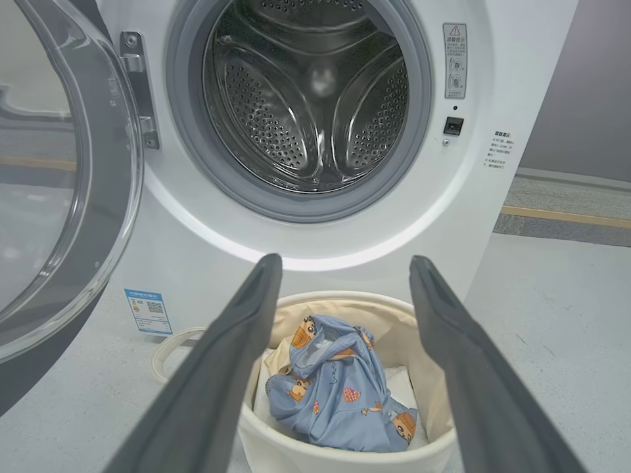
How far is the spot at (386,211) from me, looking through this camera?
482 mm

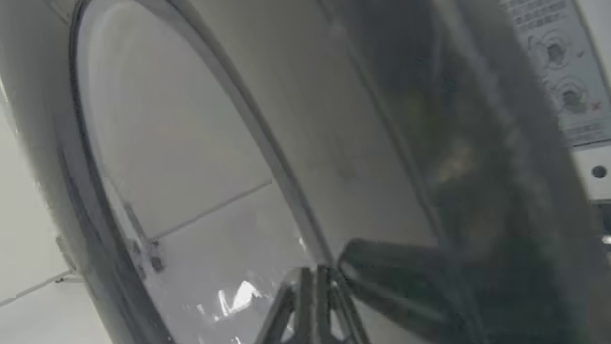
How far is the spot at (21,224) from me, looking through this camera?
1899 mm

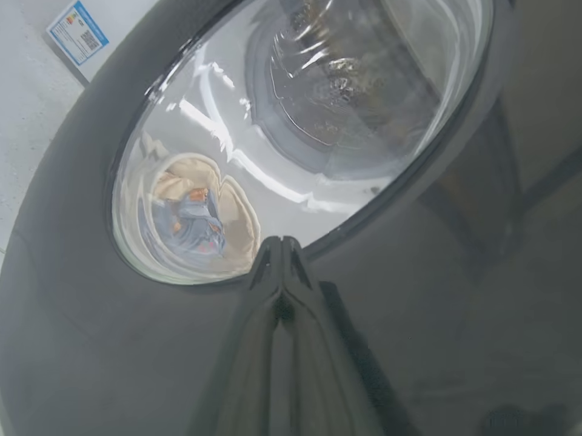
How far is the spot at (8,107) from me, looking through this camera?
494 mm

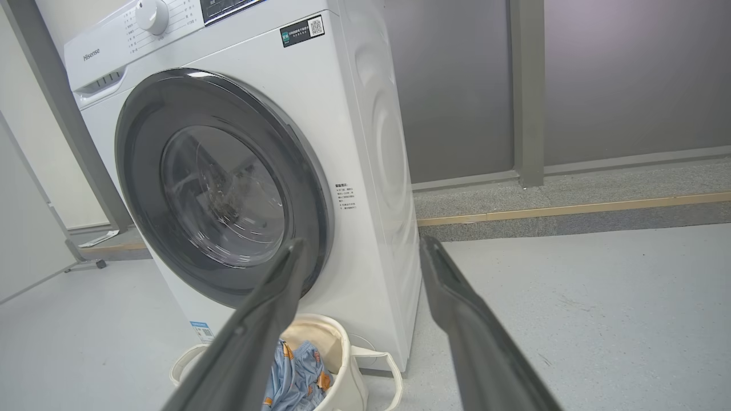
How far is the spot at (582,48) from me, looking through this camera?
1053 mm

